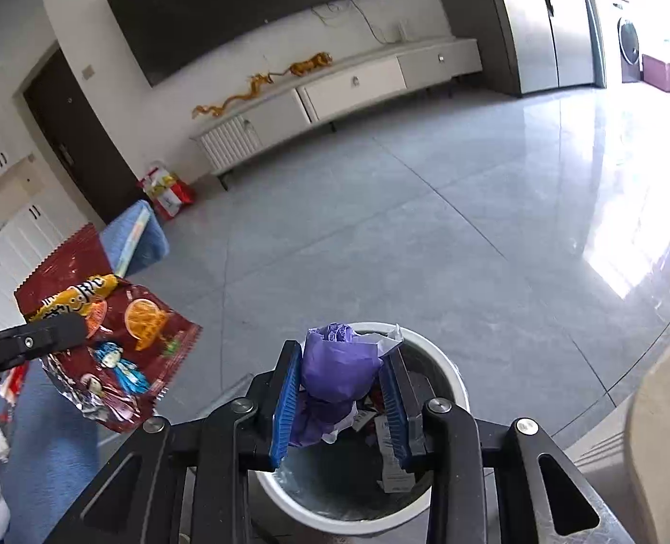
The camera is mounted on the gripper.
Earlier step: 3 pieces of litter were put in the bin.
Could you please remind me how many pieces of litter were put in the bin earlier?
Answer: 3 pieces
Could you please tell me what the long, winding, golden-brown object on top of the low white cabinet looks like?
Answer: A dragon-like ornament
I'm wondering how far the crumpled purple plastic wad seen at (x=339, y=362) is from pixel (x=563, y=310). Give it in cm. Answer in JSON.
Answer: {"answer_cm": 63}
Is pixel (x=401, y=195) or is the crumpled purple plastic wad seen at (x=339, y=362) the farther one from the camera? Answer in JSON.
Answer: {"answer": "pixel (x=401, y=195)"}
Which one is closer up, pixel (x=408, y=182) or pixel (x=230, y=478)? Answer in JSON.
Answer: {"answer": "pixel (x=230, y=478)"}
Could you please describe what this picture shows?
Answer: A robot gripper holds a piece of crumpled packaging above an open bin in a room with a shiny grey tiled floor, while a colourful snack bag hangs from another black gripper at the left.
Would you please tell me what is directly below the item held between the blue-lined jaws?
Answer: A round bin with a white rim is below it.
